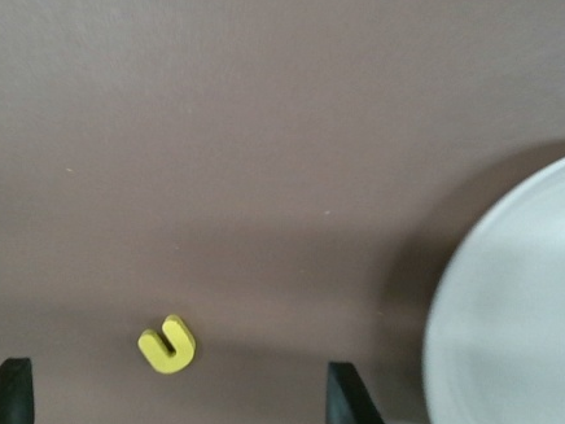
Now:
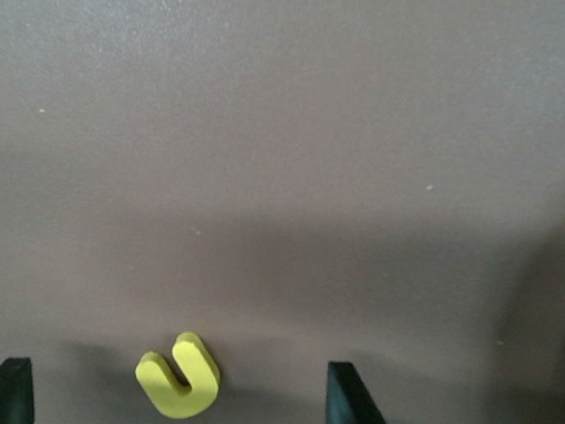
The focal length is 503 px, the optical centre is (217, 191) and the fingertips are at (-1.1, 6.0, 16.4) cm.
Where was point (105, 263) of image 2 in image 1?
[114, 270]
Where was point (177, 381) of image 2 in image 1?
[166, 348]
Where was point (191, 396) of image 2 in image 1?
[176, 357]
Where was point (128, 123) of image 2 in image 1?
[128, 176]
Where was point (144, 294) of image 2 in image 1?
[142, 290]
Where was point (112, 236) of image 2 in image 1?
[118, 252]
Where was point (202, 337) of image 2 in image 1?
[183, 317]
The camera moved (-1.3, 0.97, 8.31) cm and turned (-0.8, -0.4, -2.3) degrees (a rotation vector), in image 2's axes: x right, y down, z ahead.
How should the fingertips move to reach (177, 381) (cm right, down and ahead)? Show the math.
Same point in image 1: (166, 348)
Lens distortion: small
Corrected for the turn = (166, 348) rotated by (0.8, 0.4, 2.3) degrees = (164, 338)
Parallax in y = 338 - 381 = -43 px
Pixels from centre = 338 - 191 = 147 px
Depth = (focal length · move down - pixels from centre · move ahead) / parallax = (503 · 0.97 - 147 · 8.31) / (-43) = (487.91 - 1221.57) / (-43) = -733.66 / (-43) = 17.1 cm
Right of the camera = (x - centre x) · depth / focal length = (177 - 217) · 17.1 / 503 = -1.4 cm
Down from the camera = (y - centre y) · depth / focal length = (381 - 191) · 17.1 / 503 = 6.5 cm
From the fingertips = (right, down, depth) - fingertips = (-1.4, 6.5, 17.1) - (-1.1, 6.0, 16.4) = (-0.3, 0.5, 0.7) cm
Between the fingers? maybe
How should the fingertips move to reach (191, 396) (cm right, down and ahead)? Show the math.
Same point in image 1: (176, 357)
Lens distortion: small
Corrected for the turn = (176, 357) rotated by (0.8, 0.4, 2.3) degrees = (173, 347)
Parallax in y = 347 - 396 = -49 px
Pixels from centre = 347 - 191 = 156 px
Depth = (focal length · move down - pixels from centre · move ahead) / parallax = (503 · 0.97 - 156 · 8.31) / (-49) = (487.91 - 1296.36) / (-49) = -808.45 / (-49) = 16.5 cm
Right of the camera = (x - centre x) · depth / focal length = (191 - 217) · 16.5 / 503 = -0.9 cm
Down from the camera = (y - centre y) · depth / focal length = (396 - 191) · 16.5 / 503 = 6.7 cm
From the fingertips = (right, down, depth) - fingertips = (-0.9, 6.7, 16.5) - (-1.1, 6.0, 16.4) = (0.2, 0.7, 0.1) cm
Between the fingers? yes
